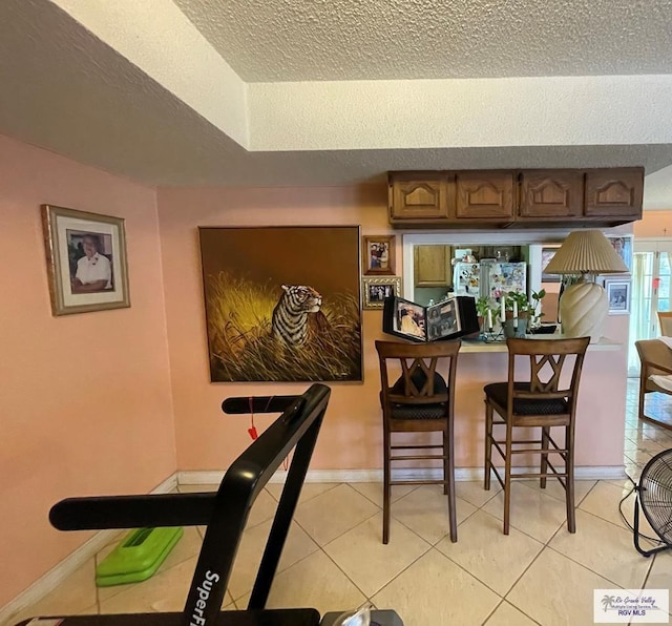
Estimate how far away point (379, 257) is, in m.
2.346
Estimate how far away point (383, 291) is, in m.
2.359
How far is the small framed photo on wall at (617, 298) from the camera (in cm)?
236.3
